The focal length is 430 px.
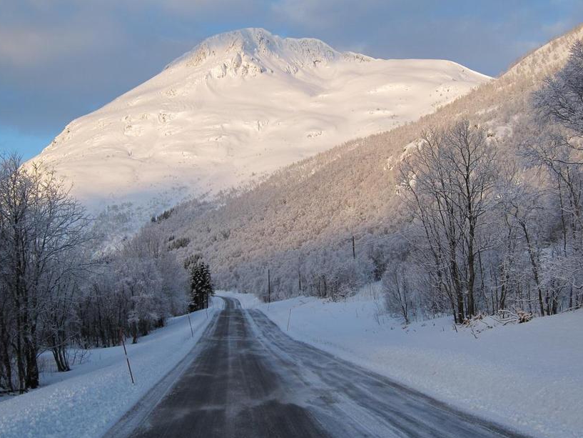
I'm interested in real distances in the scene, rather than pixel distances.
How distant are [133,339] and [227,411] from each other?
119ft

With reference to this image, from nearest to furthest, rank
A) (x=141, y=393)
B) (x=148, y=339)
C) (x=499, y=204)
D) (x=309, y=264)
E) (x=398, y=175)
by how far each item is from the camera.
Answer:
1. (x=141, y=393)
2. (x=499, y=204)
3. (x=398, y=175)
4. (x=148, y=339)
5. (x=309, y=264)

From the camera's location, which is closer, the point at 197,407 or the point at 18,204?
the point at 197,407

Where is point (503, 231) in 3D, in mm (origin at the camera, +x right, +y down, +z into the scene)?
(10619, 611, 21382)

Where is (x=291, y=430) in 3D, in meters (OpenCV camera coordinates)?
(0.00, 3.47, 7.09)

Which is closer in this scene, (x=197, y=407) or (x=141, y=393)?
(x=197, y=407)

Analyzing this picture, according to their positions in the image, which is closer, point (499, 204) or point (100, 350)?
point (499, 204)

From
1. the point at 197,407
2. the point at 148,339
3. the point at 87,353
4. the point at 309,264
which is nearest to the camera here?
the point at 197,407

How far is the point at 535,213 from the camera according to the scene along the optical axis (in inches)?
791

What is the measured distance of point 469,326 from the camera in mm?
15995

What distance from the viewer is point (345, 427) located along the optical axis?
7.08 meters

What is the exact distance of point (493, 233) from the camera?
77.1 ft

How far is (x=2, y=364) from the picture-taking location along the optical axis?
834 inches

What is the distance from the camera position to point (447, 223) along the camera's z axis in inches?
841

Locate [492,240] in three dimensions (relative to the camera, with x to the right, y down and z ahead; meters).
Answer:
(9.96, 1.06, 21.13)

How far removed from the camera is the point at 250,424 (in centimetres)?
756

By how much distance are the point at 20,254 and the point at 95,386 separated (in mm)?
9631

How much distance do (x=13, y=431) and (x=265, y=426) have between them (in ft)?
13.3

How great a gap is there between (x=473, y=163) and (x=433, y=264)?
5266 mm

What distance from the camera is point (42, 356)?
30.8 metres

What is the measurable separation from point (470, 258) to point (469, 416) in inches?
454

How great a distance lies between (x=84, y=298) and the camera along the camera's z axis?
122 ft

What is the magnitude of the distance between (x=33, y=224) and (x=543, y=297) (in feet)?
79.2
